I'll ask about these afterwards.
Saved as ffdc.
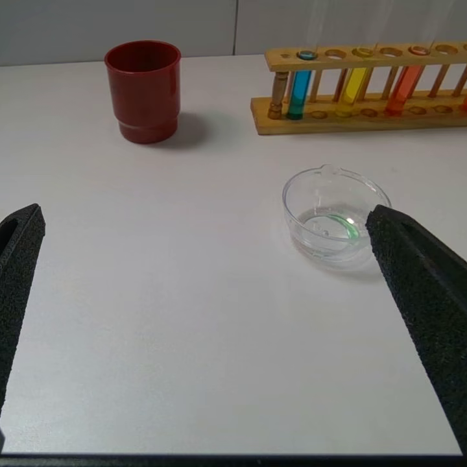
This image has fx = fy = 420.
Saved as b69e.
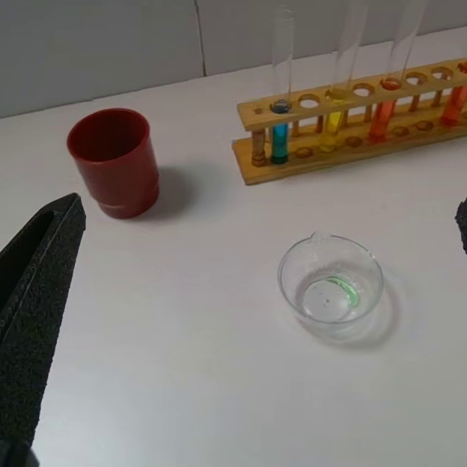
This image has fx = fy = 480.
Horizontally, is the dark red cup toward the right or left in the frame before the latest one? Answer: Left.
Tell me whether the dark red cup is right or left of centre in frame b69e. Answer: Left.
